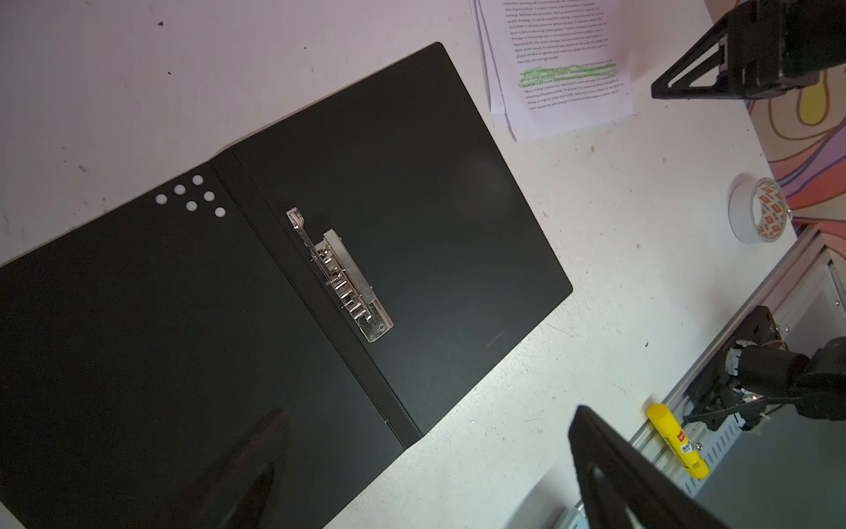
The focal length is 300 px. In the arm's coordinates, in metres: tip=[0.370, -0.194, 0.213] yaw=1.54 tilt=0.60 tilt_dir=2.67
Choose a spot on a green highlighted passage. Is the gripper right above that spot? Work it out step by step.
Green highlighted passage: pixel (536, 76)
Going straight down, the gripper lands at: (363, 333)
Gap right in the image: about 0.199 m
Gap up in the image: about 0.273 m
Image right, in the arm's axes = (cos(yaw), sin(yaw)) = (cos(1.54), sin(1.54)) = (0.031, 1.000)
Image up, in the arm's axes = (-sin(yaw), cos(yaw)) = (-1.000, 0.031)
Move = gap right * image right + gap up * image up = 0.199 * (0.031, 1.000) + 0.273 * (-1.000, 0.031) = (-0.267, 0.207) m
Goal = tip + move = (0.370, -0.194) + (-0.267, 0.207) = (0.103, 0.013) m
Length of the move = sqrt((-0.267)^2 + 0.207^2) = 0.338 m
Lined up (within 0.02 m)? 0.338 >= 0.02, so no
